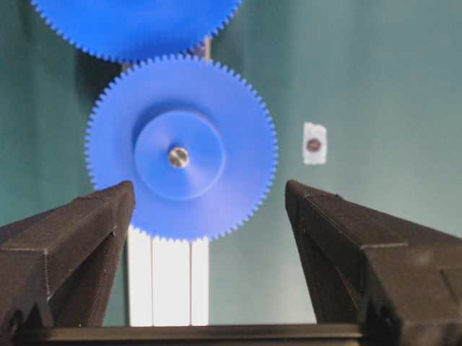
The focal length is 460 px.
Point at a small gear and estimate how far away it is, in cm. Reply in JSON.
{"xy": [180, 127], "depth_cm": 28.4}
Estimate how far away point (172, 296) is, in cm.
37.9
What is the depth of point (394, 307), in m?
0.086
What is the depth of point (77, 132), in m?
0.361
